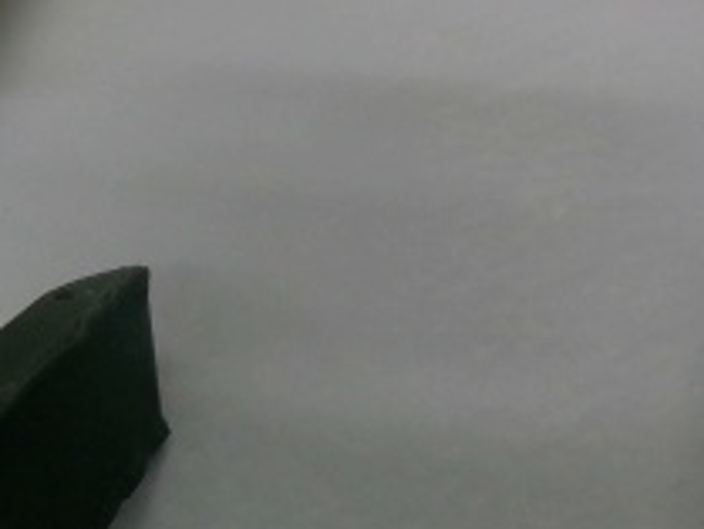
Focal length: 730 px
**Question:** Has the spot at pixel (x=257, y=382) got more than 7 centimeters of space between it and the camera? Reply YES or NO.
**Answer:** YES

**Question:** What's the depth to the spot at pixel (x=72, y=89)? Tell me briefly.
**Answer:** Approximately 13.6 centimeters.

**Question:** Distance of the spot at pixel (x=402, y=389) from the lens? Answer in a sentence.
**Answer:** It's 10.5 centimeters away.

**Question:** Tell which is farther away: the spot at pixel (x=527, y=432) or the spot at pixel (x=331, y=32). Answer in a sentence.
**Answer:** The farther one is the spot at pixel (x=331, y=32).

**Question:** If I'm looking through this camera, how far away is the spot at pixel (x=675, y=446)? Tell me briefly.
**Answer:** 9.8 centimeters, roughly.

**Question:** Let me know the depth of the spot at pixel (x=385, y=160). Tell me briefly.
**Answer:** Close to 12.4 centimeters.

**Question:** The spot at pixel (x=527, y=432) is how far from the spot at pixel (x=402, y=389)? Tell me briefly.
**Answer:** Roughly 1.9 centimeters.

